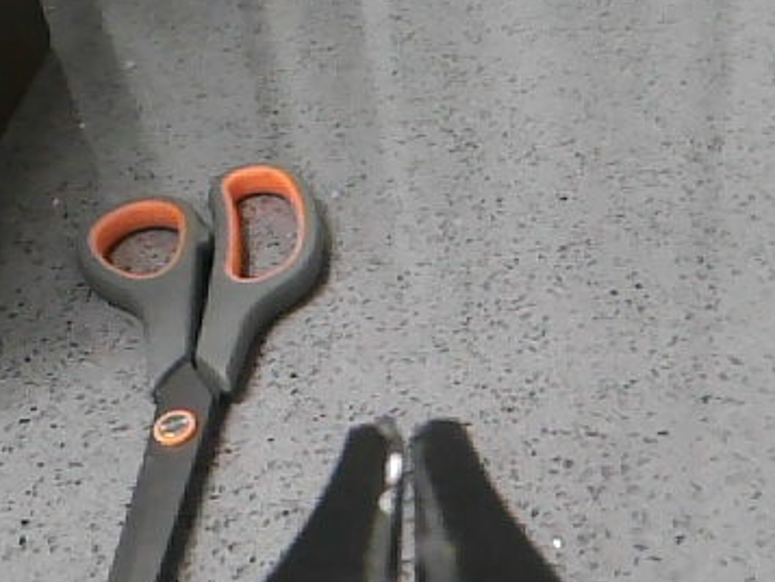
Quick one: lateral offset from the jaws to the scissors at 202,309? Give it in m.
I'd say 0.057 m left.
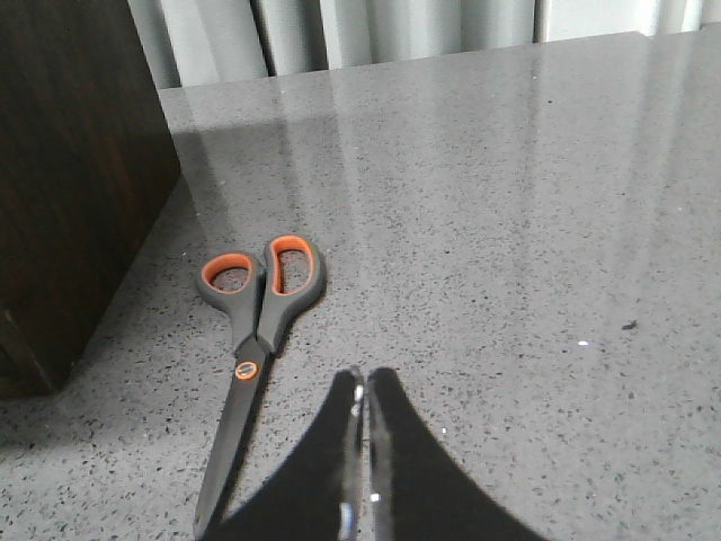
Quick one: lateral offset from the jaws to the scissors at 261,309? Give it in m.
I'd say 0.055 m left.
